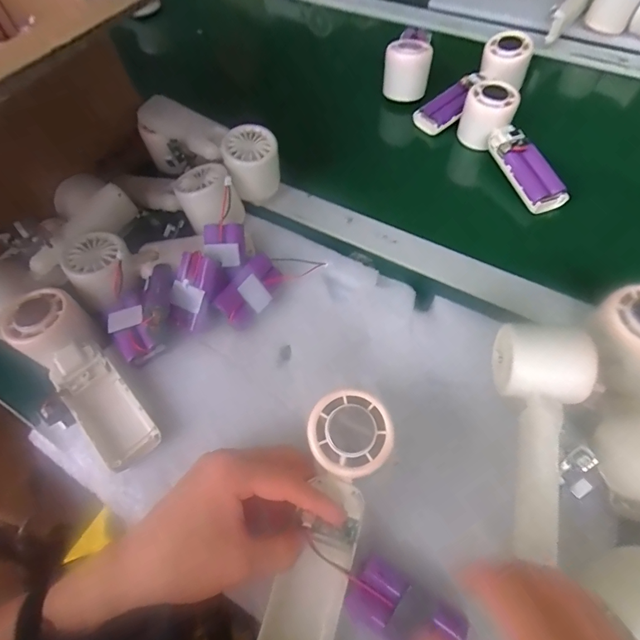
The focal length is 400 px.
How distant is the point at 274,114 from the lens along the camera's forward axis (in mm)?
1089

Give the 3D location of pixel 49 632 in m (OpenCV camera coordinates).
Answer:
(-0.155, 0.180, 0.232)

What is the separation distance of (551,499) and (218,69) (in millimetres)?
1026

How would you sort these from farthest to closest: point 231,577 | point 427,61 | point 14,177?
1. point 427,61
2. point 14,177
3. point 231,577

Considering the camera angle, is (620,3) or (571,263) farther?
(571,263)

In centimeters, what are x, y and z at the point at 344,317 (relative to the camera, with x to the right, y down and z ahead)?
(2.2, -0.2, 36.3)

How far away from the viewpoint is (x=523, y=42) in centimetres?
48.7

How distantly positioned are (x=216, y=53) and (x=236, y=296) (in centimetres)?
76.5

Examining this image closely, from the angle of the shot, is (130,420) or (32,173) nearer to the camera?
(130,420)

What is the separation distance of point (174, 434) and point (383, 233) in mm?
273

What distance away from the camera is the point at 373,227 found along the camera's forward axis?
0.420 m

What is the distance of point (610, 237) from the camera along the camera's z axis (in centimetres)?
69.1

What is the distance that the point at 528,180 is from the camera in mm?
424

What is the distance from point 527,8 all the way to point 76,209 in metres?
0.726

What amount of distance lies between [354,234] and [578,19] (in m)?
0.493

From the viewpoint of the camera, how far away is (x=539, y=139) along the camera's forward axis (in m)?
0.717

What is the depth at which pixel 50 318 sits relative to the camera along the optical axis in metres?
0.319

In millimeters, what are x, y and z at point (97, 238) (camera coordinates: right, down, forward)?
(-200, -73, 363)

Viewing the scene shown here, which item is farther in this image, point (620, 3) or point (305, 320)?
point (620, 3)

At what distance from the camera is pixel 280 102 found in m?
1.053

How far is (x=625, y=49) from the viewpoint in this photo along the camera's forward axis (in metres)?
0.559

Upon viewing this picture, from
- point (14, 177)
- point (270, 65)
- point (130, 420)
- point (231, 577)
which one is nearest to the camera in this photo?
point (231, 577)

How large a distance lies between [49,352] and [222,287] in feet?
0.484
